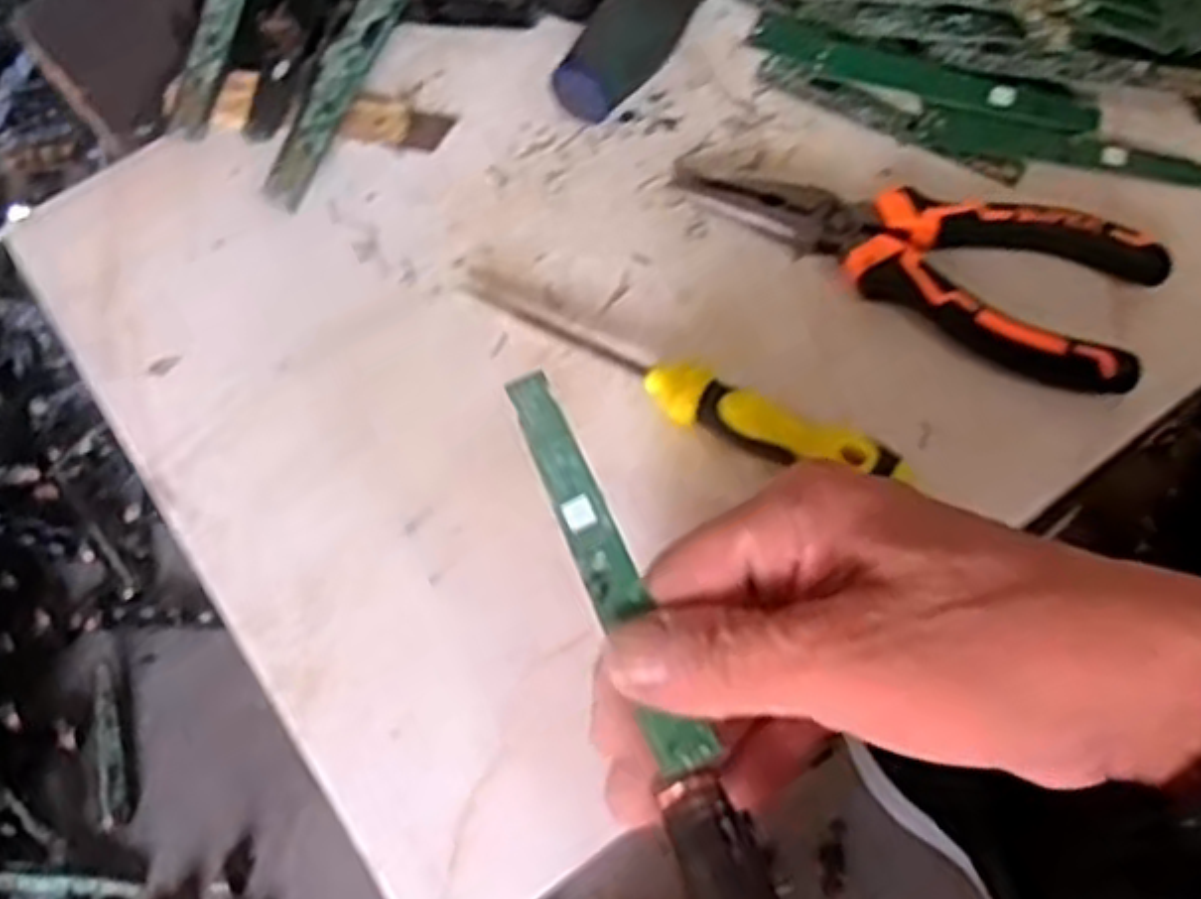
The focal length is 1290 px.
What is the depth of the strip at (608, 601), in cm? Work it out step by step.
Edge pixels: (521, 378), (696, 773)
Physical size parallel to the image plane: about 10.1 cm
Size in the image = sqrt((696 - 521)^2 + (773 - 378)^2) = 432 px
Distance = focal length * physical size / size in the image = 1290 * 10.1 / 432 = 30.2 cm
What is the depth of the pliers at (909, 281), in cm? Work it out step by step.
Edge pixels: (675, 171), (1139, 375)
Physical size parallel to the image plane: about 16.8 cm
Size in the image = sqrt((1139 - 675)^2 + (375 - 171)^2) = 507 px
Distance = focal length * physical size / size in the image = 1290 * 16.8 / 507 = 42.7 cm
